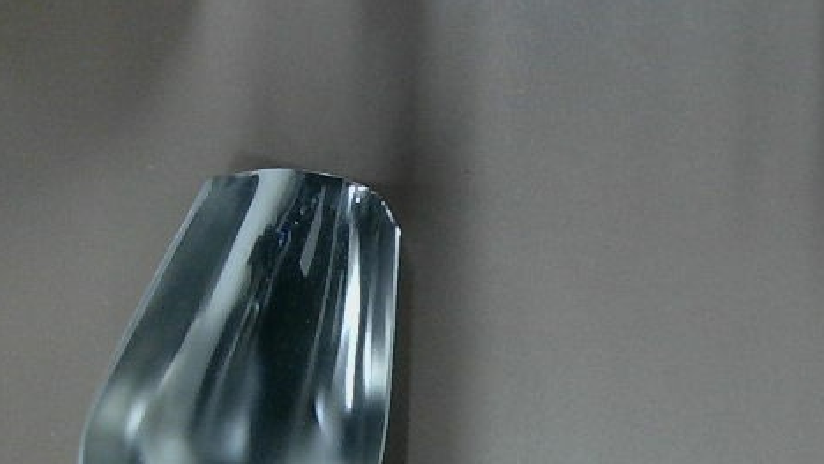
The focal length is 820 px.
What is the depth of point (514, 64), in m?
0.295
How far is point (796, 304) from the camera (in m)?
0.294
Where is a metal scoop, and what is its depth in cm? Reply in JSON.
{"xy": [240, 406], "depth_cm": 26.2}
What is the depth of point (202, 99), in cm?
30.0
